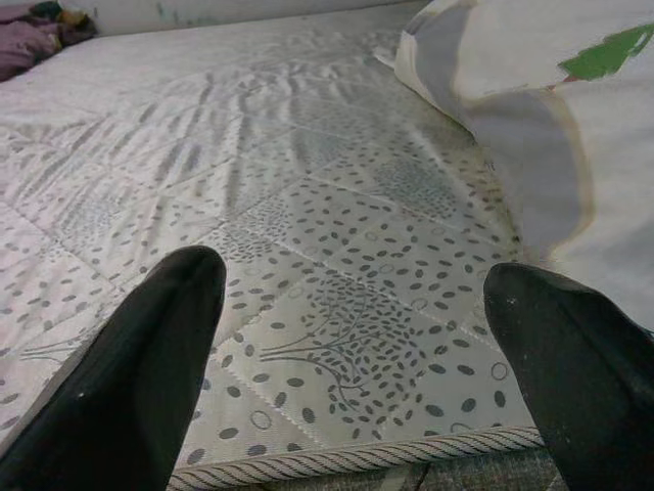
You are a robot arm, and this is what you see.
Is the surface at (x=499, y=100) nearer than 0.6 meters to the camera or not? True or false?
true
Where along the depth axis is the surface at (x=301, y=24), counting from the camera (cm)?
113.2 centimeters or so.
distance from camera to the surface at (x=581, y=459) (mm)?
That's 68 millimeters.
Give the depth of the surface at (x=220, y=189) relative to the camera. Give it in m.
0.406 meters.
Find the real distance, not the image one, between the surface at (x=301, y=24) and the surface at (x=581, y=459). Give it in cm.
124.5 centimeters
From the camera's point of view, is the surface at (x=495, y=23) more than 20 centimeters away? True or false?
true
